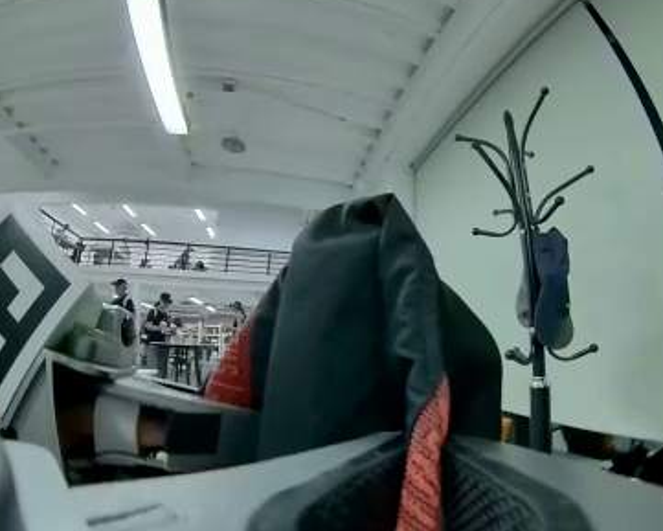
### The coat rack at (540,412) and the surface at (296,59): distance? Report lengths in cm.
Best guess: 240.3 cm.

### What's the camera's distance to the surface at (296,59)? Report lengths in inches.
It's 72.9 in away.

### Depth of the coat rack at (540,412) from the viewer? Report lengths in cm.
Estimated at 43.4 cm.

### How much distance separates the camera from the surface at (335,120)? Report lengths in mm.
Somewhere near 2413 mm.

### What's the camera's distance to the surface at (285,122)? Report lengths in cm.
248.6 cm, roughly.

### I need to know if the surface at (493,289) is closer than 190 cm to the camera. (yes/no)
yes

